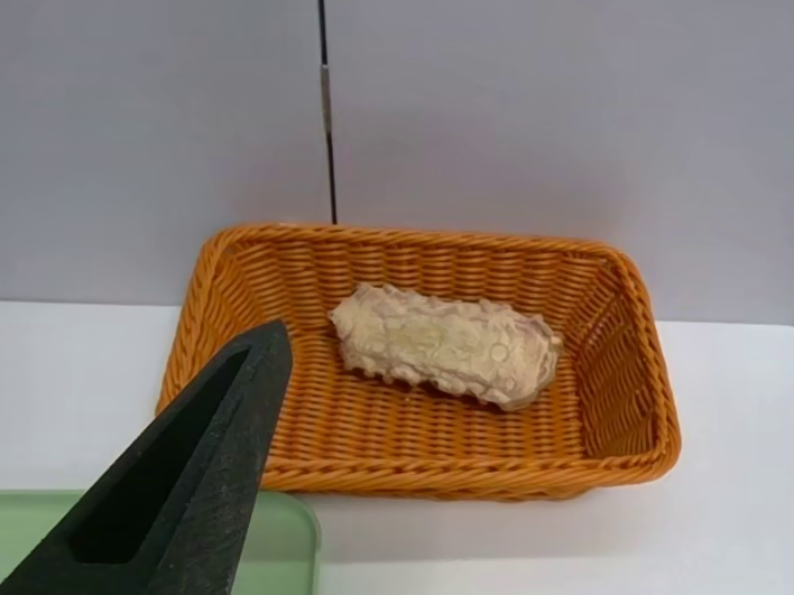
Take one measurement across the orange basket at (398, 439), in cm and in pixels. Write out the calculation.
Actual span ≈ 29.7 cm
Edges: (171, 351), (667, 377)
Span in pixels = √((667 - 171)² + (377 - 351)²) = 497 px
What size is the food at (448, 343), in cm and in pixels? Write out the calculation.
Actual span ≈ 15.8 cm
Edges: (330, 315), (555, 369)
Span in pixels = √((555 - 330)² + (369 - 315)²) = 231 px
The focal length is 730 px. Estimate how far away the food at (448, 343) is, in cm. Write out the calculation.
Distance = focal length · actual span / span in pixels = 730 · 15.8 / 231 = 49.9 cm
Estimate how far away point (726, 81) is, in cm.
43.8
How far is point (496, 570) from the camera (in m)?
0.454
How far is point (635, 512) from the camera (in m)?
0.492
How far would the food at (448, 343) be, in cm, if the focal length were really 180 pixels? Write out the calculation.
Distance = focal length · actual span / span in pixels = 180 · 15.8 / 231 = 12.3 cm
